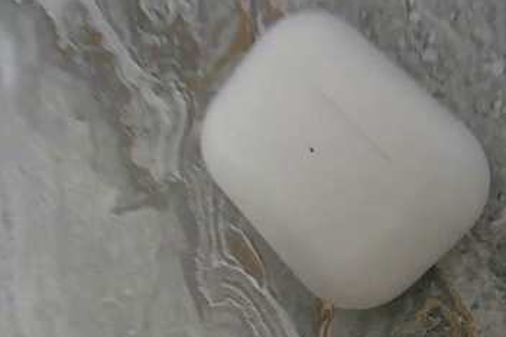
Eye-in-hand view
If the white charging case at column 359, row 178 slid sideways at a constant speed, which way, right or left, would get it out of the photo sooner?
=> Right.
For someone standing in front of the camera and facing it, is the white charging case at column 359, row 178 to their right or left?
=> Left.
